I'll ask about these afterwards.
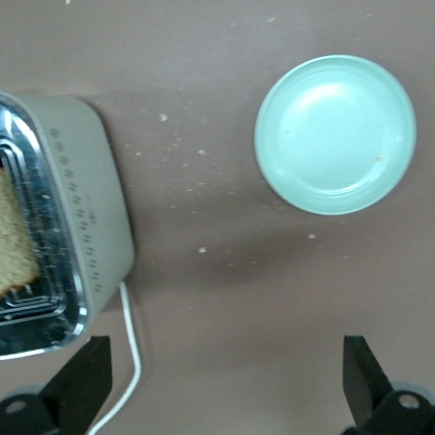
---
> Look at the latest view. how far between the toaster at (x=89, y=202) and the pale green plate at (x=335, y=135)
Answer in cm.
30.6
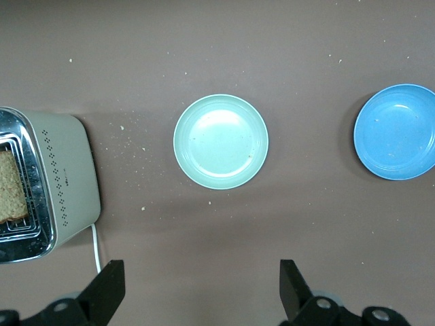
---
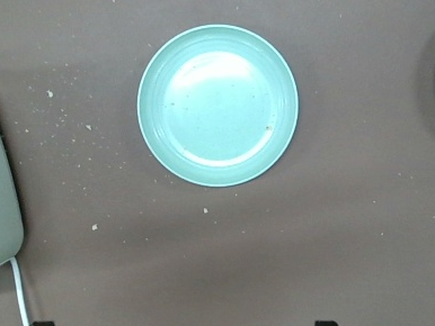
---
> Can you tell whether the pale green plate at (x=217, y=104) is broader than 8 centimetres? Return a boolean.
true
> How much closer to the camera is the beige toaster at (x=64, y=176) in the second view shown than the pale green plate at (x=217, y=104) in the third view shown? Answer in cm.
9.5
